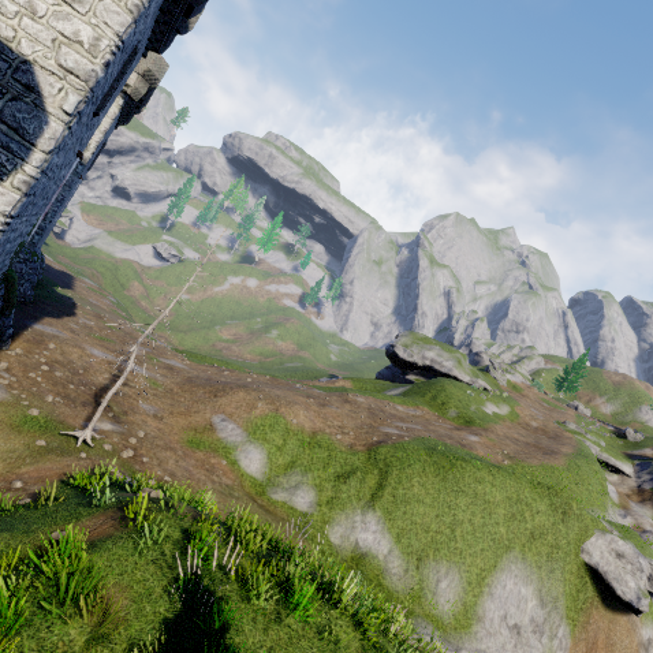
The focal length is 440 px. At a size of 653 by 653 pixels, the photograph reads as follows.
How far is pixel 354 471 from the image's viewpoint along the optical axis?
22.9 m

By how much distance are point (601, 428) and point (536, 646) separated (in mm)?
44301

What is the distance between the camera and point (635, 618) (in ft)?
67.5

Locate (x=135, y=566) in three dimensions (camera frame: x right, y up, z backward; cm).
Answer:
(-342, -433, -854)

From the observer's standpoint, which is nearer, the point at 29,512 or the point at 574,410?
the point at 29,512

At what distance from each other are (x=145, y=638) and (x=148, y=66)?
96.7ft

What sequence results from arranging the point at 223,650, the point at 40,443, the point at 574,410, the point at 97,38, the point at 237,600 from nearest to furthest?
the point at 223,650 → the point at 237,600 → the point at 97,38 → the point at 40,443 → the point at 574,410

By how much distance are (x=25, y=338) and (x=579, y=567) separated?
28400 mm

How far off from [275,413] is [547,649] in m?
16.5

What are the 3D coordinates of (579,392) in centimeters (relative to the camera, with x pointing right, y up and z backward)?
(4435, -1136, -7415)

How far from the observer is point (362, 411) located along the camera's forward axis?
3023 centimetres

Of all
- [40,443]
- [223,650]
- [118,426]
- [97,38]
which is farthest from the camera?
[118,426]

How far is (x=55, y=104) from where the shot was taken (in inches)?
396

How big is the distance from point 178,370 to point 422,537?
57.5ft

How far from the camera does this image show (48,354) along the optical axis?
819 inches

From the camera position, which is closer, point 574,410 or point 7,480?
point 7,480

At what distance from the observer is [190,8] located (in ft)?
55.1

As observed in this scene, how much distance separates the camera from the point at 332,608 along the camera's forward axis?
965 cm

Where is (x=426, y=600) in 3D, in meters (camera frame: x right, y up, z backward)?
(4.41, -11.67, -19.34)

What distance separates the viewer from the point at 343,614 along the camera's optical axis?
9.70 metres

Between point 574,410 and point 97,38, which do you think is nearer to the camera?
point 97,38

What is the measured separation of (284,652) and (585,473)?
30.3 metres

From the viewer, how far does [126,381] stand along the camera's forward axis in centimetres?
2320
